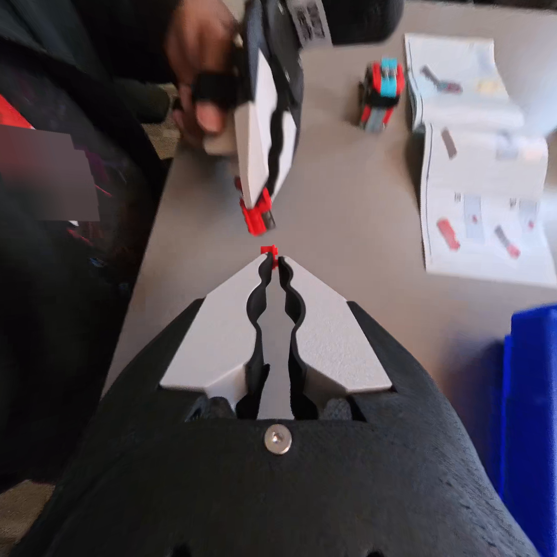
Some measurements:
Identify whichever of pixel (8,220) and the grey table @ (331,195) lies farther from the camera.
grey table @ (331,195)
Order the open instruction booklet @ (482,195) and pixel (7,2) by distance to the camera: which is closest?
pixel (7,2)
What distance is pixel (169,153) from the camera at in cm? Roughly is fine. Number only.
125
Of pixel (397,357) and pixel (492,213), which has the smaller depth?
pixel (397,357)
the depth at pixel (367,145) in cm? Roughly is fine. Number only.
28
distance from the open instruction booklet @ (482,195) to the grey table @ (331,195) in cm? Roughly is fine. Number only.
16
